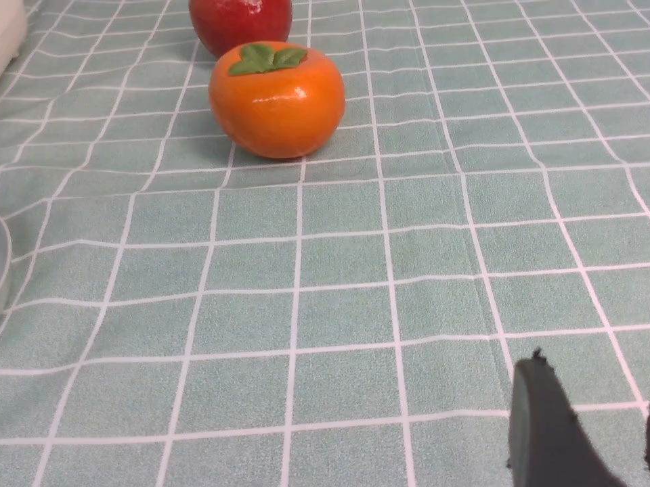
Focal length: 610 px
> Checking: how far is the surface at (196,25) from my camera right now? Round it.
about 49cm
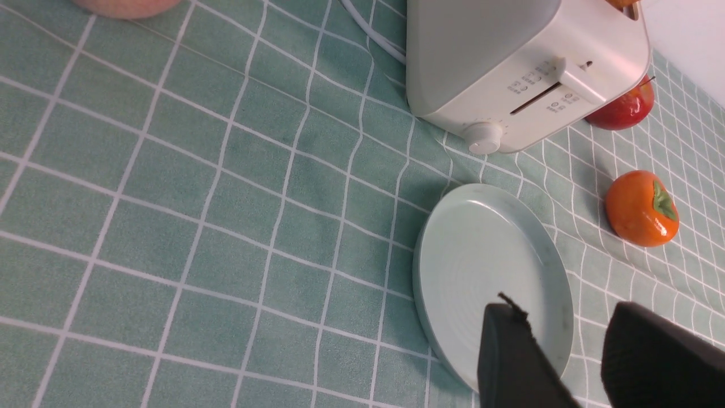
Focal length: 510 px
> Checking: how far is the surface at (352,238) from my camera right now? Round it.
about 39cm
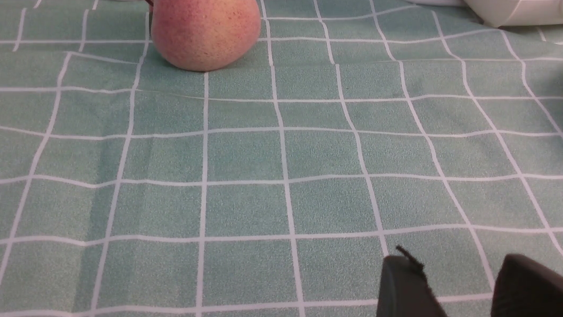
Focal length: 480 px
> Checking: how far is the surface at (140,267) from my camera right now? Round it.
about 23cm
